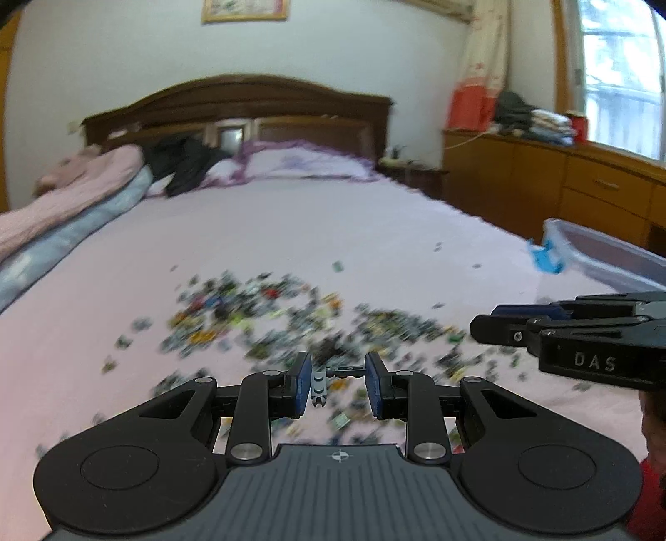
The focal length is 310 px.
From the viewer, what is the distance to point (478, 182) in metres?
1.834

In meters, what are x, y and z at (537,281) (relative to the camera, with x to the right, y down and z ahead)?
(0.379, -0.008, 0.521)

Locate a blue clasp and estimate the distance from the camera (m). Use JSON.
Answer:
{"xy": [547, 259], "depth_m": 0.316}

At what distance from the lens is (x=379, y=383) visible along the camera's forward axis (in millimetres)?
107

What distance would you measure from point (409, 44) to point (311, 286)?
88.53 inches

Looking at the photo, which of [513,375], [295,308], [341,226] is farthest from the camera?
[341,226]

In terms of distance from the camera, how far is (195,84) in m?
1.516

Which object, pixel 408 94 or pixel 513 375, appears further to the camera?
pixel 408 94

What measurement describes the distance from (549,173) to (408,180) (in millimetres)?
858

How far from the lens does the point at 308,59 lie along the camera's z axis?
5.485 feet

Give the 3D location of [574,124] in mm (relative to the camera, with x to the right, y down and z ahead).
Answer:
(1466, -1016, 1358)

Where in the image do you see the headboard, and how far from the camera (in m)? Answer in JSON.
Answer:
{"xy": [250, 112], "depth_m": 1.716}

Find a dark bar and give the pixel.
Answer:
[350, 372]

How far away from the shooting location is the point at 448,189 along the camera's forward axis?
2138mm

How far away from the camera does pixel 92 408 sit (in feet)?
0.684

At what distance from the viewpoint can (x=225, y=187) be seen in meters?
1.316

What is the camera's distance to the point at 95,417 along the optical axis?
0.658 ft

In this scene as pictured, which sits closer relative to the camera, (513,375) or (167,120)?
(513,375)

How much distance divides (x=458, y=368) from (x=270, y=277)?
311 mm
